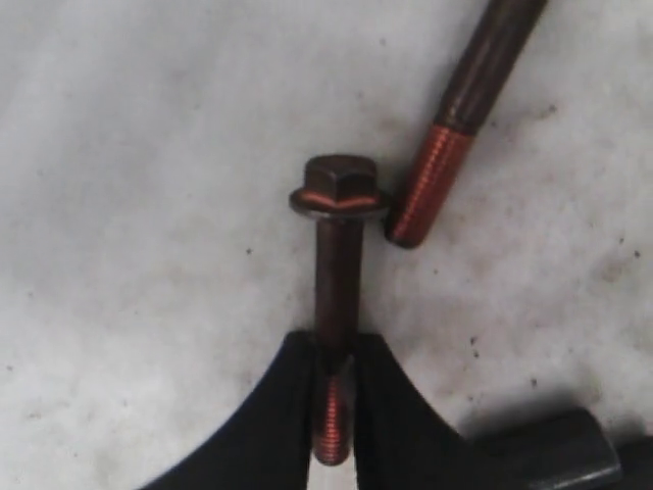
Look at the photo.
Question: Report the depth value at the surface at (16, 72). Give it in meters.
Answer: roughly 0.097m

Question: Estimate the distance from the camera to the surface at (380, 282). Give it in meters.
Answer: roughly 0.116m

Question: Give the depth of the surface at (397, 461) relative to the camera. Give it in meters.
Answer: roughly 0.067m

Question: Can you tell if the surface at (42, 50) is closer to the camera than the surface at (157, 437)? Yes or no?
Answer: yes

